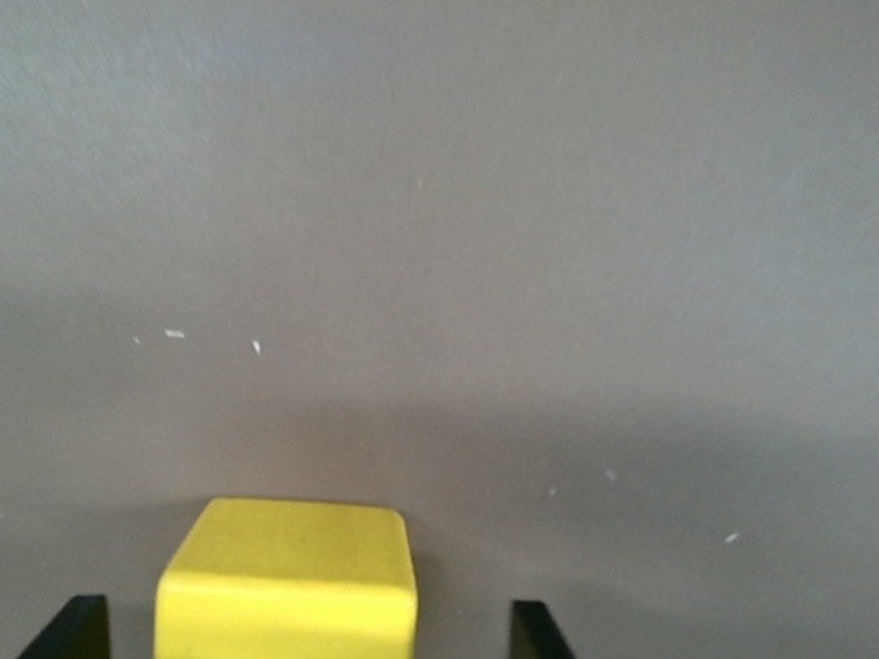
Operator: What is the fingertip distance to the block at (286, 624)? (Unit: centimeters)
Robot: Around 3.6 cm, I'd say.
